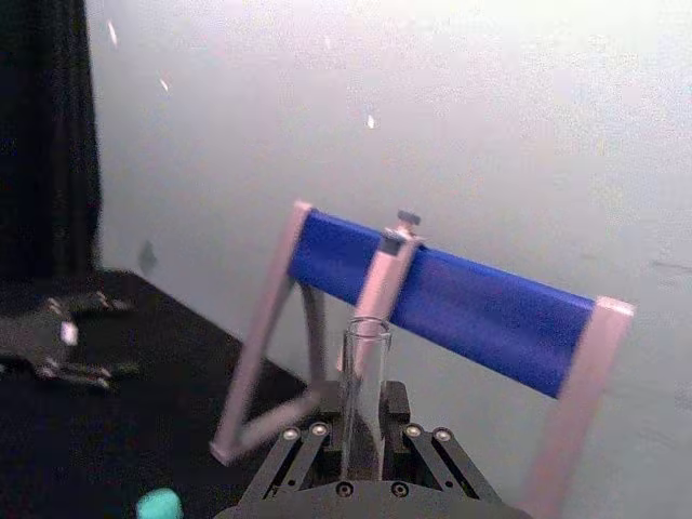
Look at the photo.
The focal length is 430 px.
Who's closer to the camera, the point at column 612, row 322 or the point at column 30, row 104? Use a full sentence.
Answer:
Between the point at column 612, row 322 and the point at column 30, row 104, the one that comes first in depth is the point at column 612, row 322.
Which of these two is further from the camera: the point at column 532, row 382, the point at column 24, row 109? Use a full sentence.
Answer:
Of the point at column 532, row 382 and the point at column 24, row 109, the camera is farther from the point at column 24, row 109.
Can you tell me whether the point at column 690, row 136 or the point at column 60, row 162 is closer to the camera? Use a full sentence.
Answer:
Of the point at column 690, row 136 and the point at column 60, row 162, the camera is closer to the point at column 690, row 136.
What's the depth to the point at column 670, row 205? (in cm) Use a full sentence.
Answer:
Looking through the camera, the point at column 670, row 205 is about 32.6 cm away.
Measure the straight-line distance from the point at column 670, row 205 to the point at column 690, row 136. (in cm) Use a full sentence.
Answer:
The Euclidean distance from the point at column 670, row 205 to the point at column 690, row 136 measures 5.1 cm.
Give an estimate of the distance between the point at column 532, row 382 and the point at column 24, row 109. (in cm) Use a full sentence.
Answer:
The straight-line distance between the point at column 532, row 382 and the point at column 24, row 109 is 98.9 cm.
